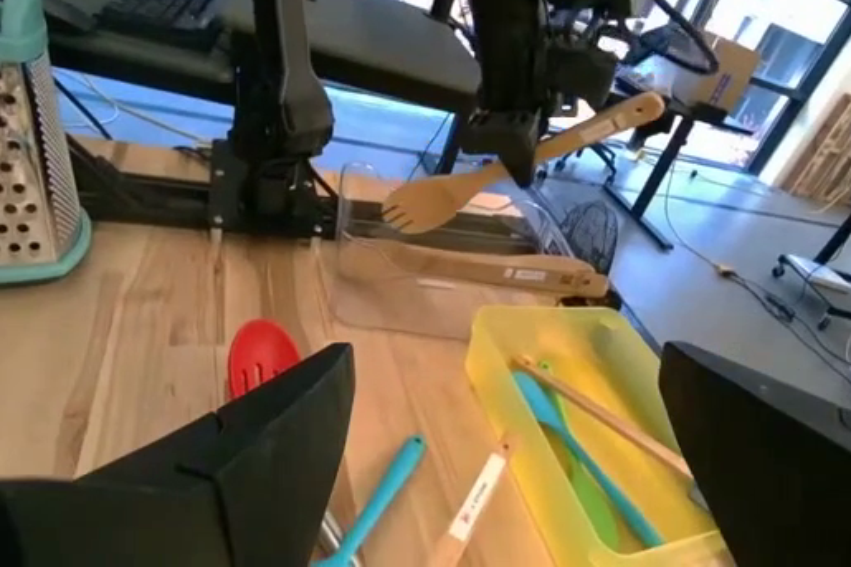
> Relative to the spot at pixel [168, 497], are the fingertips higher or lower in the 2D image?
Higher.
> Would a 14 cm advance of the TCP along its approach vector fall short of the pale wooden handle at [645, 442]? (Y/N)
Y.
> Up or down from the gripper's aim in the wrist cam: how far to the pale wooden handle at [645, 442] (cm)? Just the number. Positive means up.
-25.0
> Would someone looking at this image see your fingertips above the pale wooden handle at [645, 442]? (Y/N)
Y.
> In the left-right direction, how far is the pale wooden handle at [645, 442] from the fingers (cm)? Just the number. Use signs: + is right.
14.5
